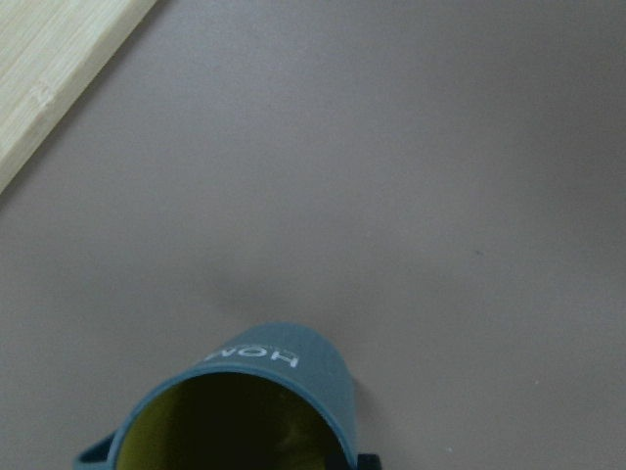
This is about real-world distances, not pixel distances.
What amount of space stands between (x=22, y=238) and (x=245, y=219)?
0.508 ft

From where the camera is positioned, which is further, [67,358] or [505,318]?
[67,358]

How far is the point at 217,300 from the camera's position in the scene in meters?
0.28

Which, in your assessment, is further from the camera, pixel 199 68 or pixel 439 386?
pixel 199 68

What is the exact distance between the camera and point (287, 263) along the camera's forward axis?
0.920ft

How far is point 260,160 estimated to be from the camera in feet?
0.95

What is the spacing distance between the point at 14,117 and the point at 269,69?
0.17 m

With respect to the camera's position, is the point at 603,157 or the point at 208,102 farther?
the point at 208,102

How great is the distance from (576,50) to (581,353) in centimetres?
17.8

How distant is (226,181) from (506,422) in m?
0.22

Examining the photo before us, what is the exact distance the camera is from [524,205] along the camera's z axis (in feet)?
0.87

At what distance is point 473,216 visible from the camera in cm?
26.8

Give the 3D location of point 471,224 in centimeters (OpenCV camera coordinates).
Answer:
(9.3, -0.5, 26.8)

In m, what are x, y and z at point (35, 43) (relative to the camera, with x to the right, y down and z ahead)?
(-0.185, -0.126, 0.299)

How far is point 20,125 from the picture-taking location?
0.29 metres

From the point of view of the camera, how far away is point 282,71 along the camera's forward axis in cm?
29.2

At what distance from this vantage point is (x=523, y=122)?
0.884ft

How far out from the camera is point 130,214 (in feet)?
0.97

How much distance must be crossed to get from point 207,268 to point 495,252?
17.5cm

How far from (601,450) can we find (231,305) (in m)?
0.23

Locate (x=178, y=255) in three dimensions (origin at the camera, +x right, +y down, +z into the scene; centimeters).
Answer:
(-8.7, 1.4, 29.0)
